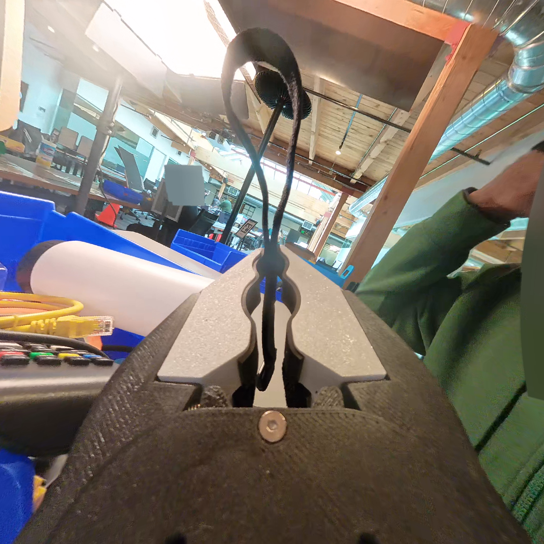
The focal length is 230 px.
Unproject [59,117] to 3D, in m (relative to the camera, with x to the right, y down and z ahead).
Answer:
(-4.555, -3.320, 4.903)

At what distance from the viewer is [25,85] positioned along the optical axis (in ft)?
14.799

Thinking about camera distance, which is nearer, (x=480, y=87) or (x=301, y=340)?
(x=301, y=340)

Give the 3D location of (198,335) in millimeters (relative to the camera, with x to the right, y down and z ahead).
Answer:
(-25, 21, 76)

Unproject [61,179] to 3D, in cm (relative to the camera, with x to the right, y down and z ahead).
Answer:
(-160.2, -70.5, 173.8)

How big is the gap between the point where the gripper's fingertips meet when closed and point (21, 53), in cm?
48.6

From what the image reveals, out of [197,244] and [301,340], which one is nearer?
[301,340]

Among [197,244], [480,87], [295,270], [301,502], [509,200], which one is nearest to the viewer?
[301,502]

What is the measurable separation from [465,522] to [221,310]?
0.075 meters

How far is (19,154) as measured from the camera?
1.770 metres

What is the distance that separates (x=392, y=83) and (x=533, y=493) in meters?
2.463

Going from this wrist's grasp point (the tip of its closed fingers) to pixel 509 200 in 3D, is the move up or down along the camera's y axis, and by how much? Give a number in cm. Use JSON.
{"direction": "up", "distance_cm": 7.6}

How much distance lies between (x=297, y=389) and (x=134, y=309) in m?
0.169

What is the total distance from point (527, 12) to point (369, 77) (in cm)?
89.7

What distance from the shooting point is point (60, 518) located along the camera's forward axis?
0.041 meters

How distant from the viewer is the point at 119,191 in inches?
87.39

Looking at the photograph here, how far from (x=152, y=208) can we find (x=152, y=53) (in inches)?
63.80

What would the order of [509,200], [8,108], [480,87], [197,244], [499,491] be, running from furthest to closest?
[480,87], [197,244], [8,108], [509,200], [499,491]

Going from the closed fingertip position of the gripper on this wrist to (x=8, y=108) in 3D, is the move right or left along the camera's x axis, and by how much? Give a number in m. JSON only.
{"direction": "left", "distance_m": 0.369}

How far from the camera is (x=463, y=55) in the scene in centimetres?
151.0

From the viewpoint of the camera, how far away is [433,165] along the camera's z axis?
13.667 feet

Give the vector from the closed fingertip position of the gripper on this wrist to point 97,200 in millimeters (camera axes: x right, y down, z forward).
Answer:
(-1436, -575, 1724)

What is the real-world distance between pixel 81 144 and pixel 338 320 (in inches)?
228.25

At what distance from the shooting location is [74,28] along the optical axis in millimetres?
3862

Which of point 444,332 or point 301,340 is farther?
point 444,332

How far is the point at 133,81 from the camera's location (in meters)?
4.420

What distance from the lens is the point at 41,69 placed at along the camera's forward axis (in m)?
4.658
